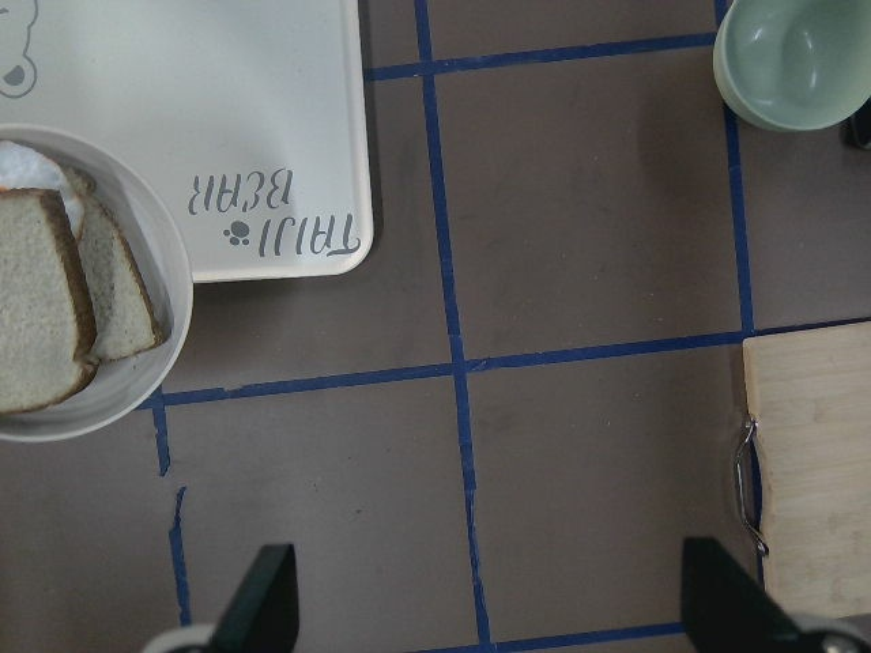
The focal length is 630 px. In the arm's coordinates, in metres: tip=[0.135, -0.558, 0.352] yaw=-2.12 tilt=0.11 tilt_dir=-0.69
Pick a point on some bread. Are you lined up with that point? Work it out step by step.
Bread: pixel (46, 312)
Where the gripper would land: (448, 397)
Gap right in the picture ≈ -0.230 m
Gap up in the picture ≈ 0.071 m
Picture right, in the arm's axes = (cos(yaw), sin(yaw)) = (cos(-2.12), sin(-2.12)) = (-0.522, -0.853)
Picture up, in the arm's axes = (-sin(yaw), cos(yaw)) = (0.853, -0.522)
Move = gap right * picture right + gap up * picture up = -0.230 * (-0.522, -0.853) + 0.071 * (0.853, -0.522) = (0.181, 0.159) m
Goal = tip + move = (0.135, -0.558) + (0.181, 0.159) = (0.316, -0.399) m
Length of the move = sqrt(0.181^2 + 0.159^2) = 0.241 m
Lined up (within 0.02 m)? 0.241 >= 0.02, so no
